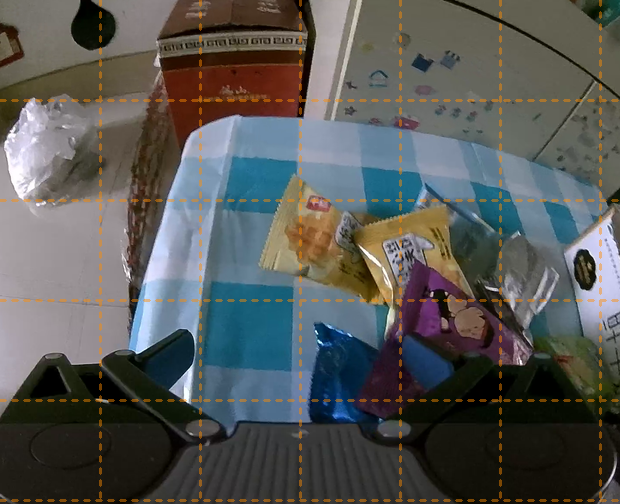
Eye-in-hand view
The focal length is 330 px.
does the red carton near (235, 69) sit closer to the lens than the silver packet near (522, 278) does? Nope.
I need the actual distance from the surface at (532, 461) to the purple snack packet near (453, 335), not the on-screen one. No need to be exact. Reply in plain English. The direct distance between the surface at (532, 461) and the purple snack packet near (453, 335) works out to 0.11 m.
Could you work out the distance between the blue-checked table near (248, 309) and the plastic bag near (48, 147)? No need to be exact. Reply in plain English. The Euclidean distance from the blue-checked table near (248, 309) to the plastic bag near (48, 147) measures 0.53 m.
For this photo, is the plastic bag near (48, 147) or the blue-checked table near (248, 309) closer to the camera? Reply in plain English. The plastic bag near (48, 147) and the blue-checked table near (248, 309) differ in depth, and the closer of them is the blue-checked table.
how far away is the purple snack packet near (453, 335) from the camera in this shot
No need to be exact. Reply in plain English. In camera coordinates, the purple snack packet near (453, 335) has a depth of 0.15 m.
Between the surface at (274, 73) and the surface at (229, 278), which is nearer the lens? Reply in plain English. Depth-wise, of the surface at (229, 278) and the surface at (274, 73), the nearer is the surface at (229, 278).
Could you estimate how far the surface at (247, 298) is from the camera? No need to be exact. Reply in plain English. The estimated depth of the surface at (247, 298) from the camera is 0.20 m.
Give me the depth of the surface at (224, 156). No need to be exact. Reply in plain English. The picture puts the surface at (224, 156) at a depth of 0.26 m.
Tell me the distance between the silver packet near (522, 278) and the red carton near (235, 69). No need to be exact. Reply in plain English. As the crow flies, the silver packet near (522, 278) to the red carton near (235, 69) is 0.43 m.
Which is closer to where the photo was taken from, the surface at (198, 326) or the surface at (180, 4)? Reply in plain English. Weighing the surface at (198, 326) against the surface at (180, 4) for camera distance, the nearer is the surface at (198, 326).
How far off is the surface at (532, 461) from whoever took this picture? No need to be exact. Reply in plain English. Relative to the camera, the surface at (532, 461) sits at a depth of 0.04 m.
